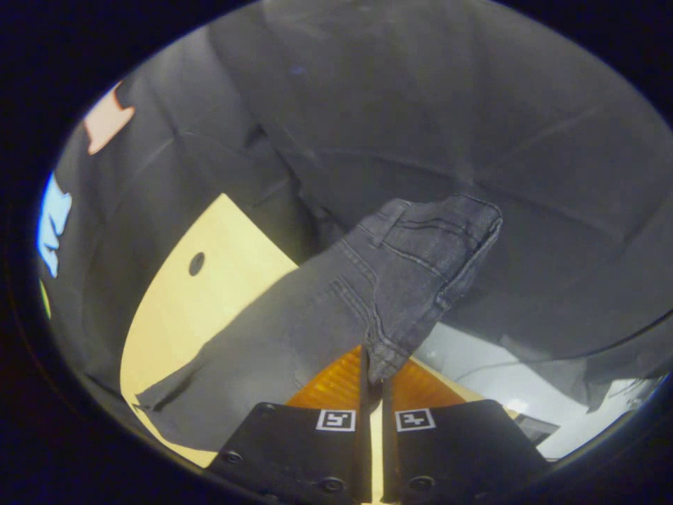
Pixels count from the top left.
estimated depth of the spot at (243, 315)	31.4 centimetres
estimated depth of the spot at (437, 413)	5.5 centimetres
estimated depth of the spot at (418, 388)	8.3 centimetres
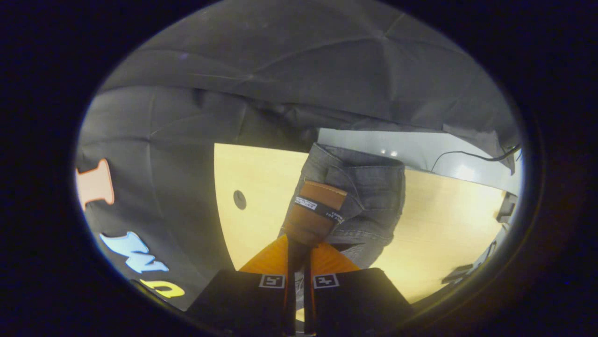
estimated depth of the spot at (309, 228)	11.3 centimetres
estimated depth of the spot at (272, 113)	69.4 centimetres
estimated depth of the spot at (351, 140)	88.7 centimetres
